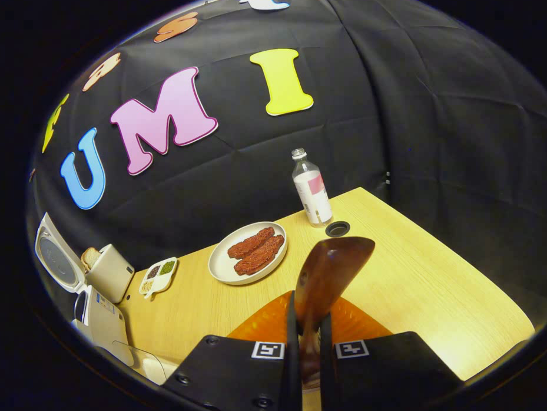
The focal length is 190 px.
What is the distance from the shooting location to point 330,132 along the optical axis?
61.2cm

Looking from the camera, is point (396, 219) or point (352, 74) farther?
point (352, 74)

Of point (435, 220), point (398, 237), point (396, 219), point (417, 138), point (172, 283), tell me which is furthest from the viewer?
point (435, 220)

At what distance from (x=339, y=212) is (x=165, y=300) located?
21.77 inches

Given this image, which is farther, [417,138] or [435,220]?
[435,220]

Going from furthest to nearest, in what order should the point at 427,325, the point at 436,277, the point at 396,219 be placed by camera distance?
1. the point at 396,219
2. the point at 436,277
3. the point at 427,325

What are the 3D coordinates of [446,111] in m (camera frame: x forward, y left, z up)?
(0.324, -0.519, 0.351)

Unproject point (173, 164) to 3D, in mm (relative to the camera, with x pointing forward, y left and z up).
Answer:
(544, 334, 148)

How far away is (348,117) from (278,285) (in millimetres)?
672

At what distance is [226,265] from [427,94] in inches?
33.43

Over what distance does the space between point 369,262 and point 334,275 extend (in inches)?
10.47

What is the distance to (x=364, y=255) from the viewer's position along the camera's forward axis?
7.4 centimetres

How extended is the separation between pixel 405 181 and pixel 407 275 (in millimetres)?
599

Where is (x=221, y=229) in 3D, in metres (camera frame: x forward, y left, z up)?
(0.662, 0.192, -0.095)

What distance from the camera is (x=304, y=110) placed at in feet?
1.851

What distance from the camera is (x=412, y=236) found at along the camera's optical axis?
0.284 meters

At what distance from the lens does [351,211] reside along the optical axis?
1.467 ft

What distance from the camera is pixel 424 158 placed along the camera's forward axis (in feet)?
1.656

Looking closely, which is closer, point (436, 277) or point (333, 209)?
point (436, 277)

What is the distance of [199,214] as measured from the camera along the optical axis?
0.625 m

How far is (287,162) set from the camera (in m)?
0.623

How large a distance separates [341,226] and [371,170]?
454 millimetres

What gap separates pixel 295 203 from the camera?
2.251 feet
